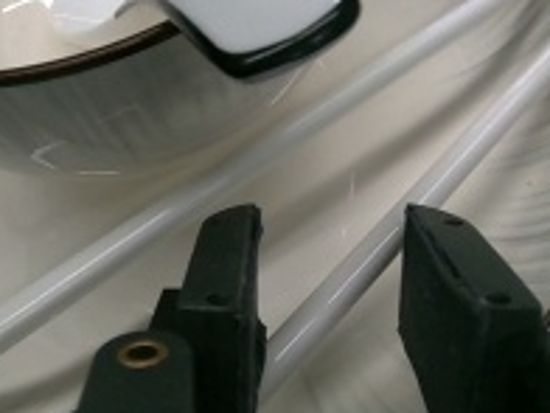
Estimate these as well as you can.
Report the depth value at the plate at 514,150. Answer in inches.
5.5 inches
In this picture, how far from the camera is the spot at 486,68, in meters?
0.153 meters
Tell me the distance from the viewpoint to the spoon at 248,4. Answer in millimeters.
70 millimeters
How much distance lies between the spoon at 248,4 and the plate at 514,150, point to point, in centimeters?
9.1 centimeters
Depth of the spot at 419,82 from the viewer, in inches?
6.3 inches
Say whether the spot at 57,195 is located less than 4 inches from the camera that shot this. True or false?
False
